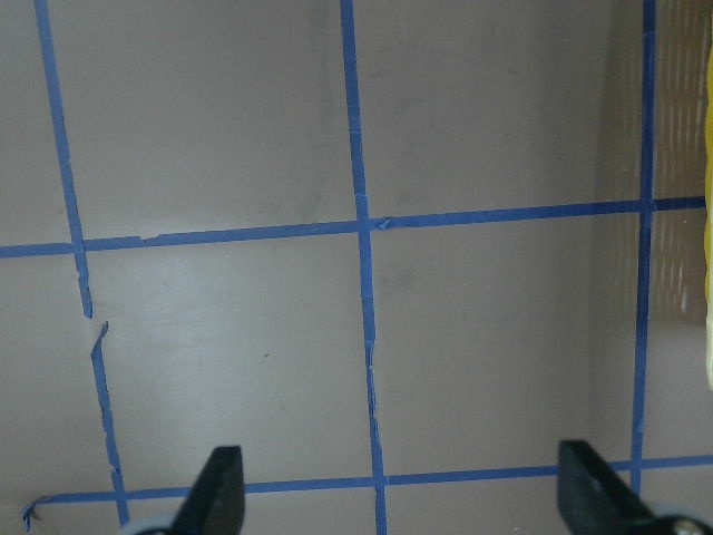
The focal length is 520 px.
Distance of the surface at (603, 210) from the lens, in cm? 43.3 cm
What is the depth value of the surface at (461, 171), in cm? 42.8 cm
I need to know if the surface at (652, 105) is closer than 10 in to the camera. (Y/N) N
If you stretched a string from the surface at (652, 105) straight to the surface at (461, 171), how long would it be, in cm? 16.1 cm
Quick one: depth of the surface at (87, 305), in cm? 45.4 cm
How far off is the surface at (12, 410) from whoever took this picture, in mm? 474 mm
